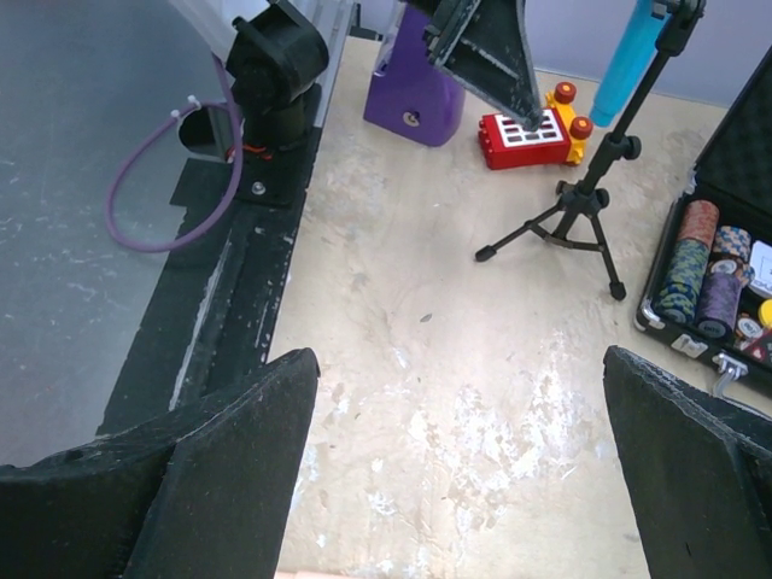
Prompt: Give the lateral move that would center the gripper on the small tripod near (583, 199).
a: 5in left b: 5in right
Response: b

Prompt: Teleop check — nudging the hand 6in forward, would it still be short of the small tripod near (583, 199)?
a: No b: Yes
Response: b

